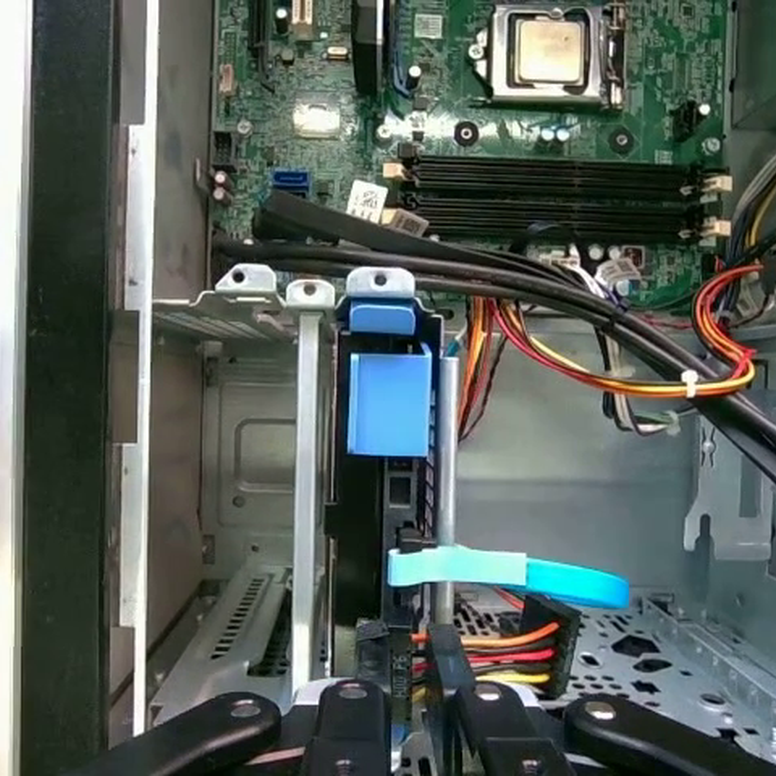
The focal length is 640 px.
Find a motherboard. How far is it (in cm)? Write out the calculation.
Position in the image: (501, 120)
Endpoints: (212, 154), (721, 154)
Size in the image = 721 - 212 = 509 px
Real size ≈ 24.2 cm
Depth = focal length · real size / size in the image = 640 · 24.2 / 509 = 30.4 cm
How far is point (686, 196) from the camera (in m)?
0.299
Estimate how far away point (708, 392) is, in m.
0.221
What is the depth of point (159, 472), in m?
0.238
